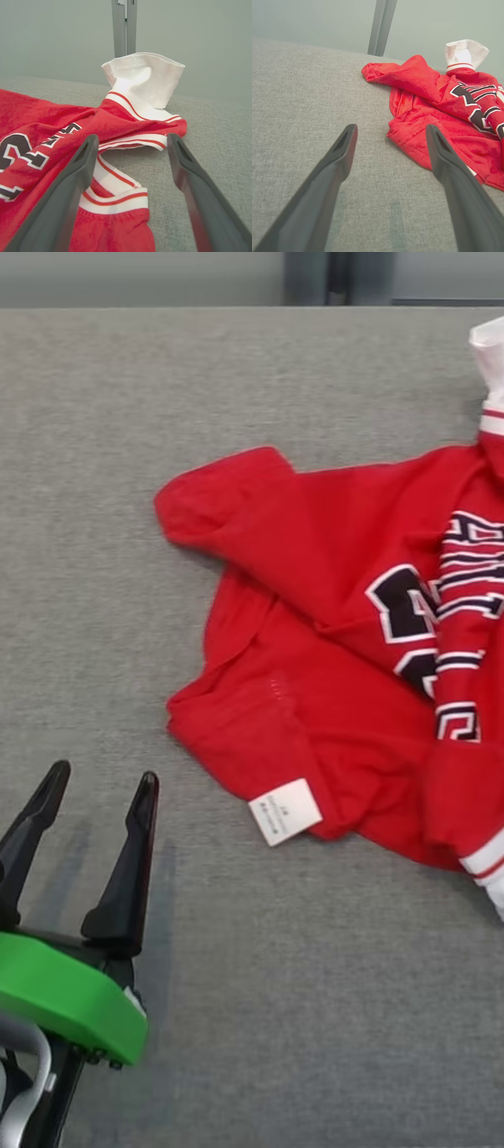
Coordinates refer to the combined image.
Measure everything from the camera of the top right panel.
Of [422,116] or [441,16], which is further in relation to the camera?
[441,16]

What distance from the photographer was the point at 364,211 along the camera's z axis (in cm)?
14.0

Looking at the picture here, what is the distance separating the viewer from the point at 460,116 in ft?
0.762

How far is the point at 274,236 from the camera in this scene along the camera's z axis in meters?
0.053

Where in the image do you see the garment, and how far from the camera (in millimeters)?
(459, 123), 233 millimeters

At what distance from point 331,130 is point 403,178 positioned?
0.090 meters

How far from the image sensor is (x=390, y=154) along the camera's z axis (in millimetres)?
181

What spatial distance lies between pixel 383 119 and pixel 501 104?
0.171 m

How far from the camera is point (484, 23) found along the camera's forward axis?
2.205 ft

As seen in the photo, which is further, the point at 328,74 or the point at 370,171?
the point at 328,74

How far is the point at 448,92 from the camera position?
9.62 inches

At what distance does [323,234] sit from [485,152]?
19.8 cm

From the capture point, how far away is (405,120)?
0.203 meters

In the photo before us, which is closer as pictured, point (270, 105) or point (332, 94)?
point (270, 105)

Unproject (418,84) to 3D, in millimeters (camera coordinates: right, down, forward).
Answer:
(57, -59, 238)

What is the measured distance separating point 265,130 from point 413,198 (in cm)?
15.4

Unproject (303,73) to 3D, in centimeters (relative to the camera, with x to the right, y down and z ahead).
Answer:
(-10.9, -7.6, 25.1)

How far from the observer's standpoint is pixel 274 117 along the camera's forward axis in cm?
18.2
